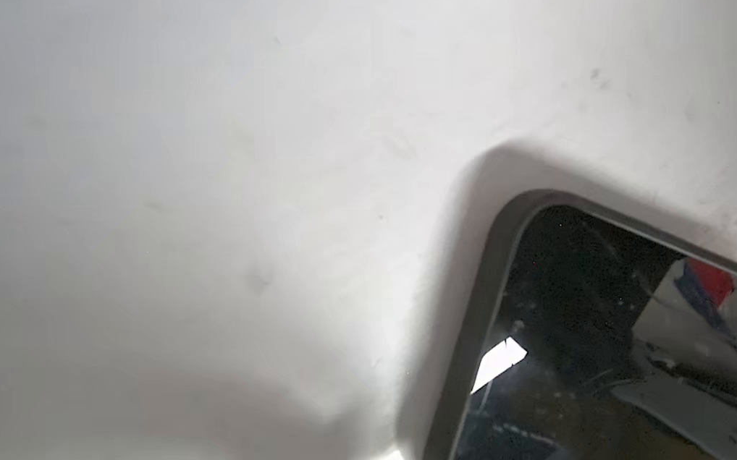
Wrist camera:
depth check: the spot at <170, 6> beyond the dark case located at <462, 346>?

No.

